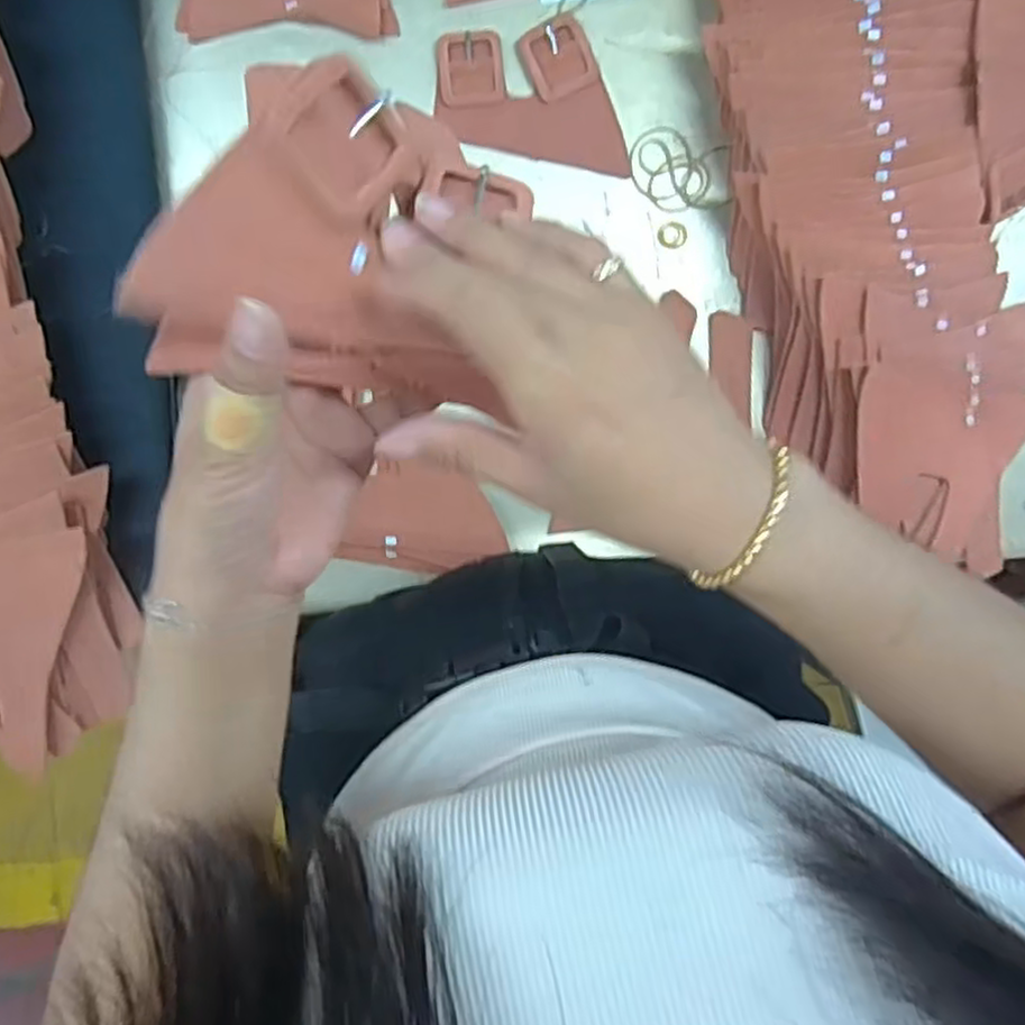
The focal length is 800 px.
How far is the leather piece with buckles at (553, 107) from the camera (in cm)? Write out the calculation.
Opposite edges: (435, 115), (617, 116)
Physical span ~ 13.1 cm
Apparent span = sqrt((617 - 435)**2 + (116 - 115)**2) = 182 px
Depth = focal length * physical span / apparent span = 800 * 13.1 / 182 = 57.6 cm
